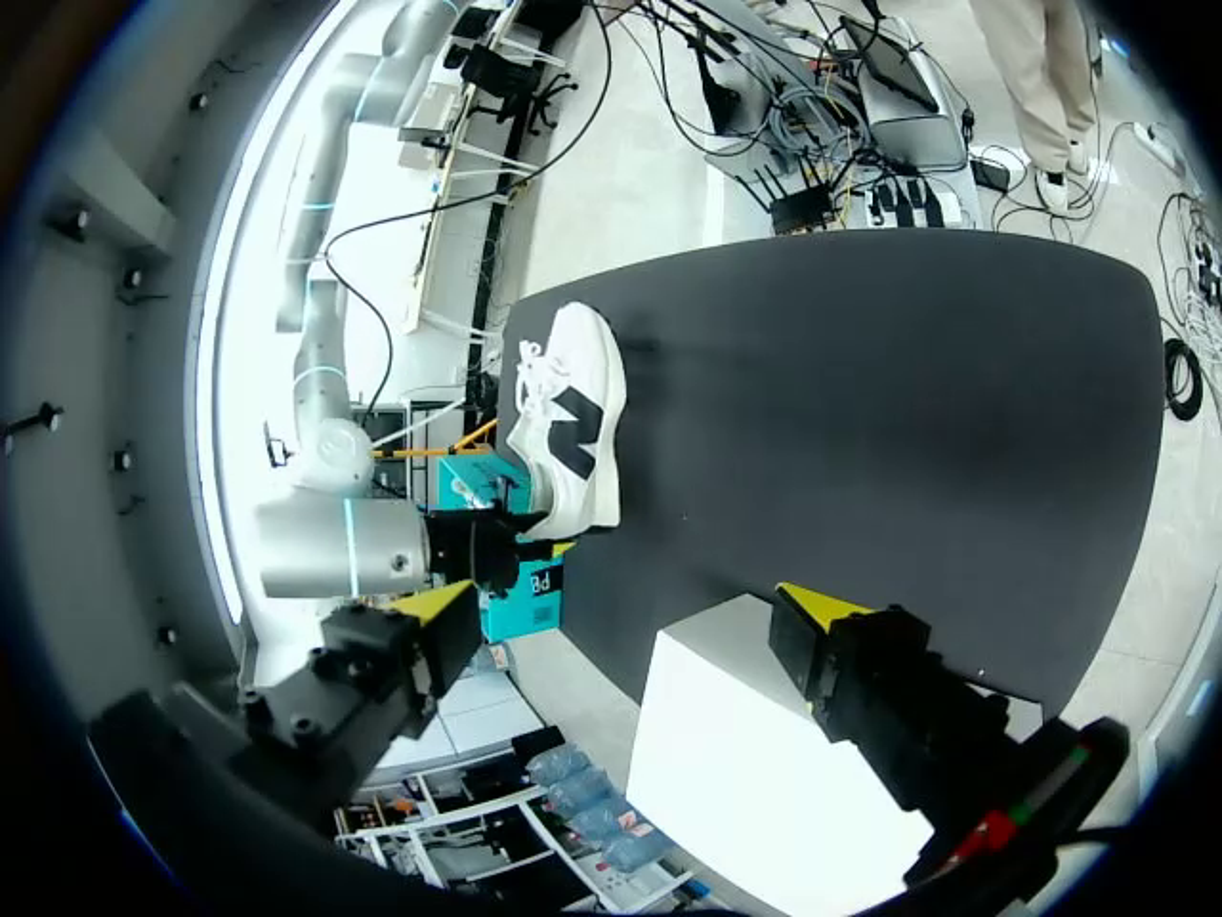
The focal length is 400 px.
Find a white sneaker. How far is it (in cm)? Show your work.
Location: (569, 411)
Endpoints: (560, 537), (571, 300)
Size in the image = √((571 - 560)² + (537 - 300)²) = 237 px
Actual size ≈ 28.4 cm
Distance from the camera = focal length · actual size / size in the image = 400 · 28.4 / 237 = 47.9 cm
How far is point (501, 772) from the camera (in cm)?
220.4
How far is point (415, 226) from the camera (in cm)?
274.3
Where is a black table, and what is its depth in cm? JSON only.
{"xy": [917, 419], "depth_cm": 28.2}
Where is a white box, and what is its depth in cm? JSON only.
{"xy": [764, 765], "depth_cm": 23.5}
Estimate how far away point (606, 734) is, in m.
2.008
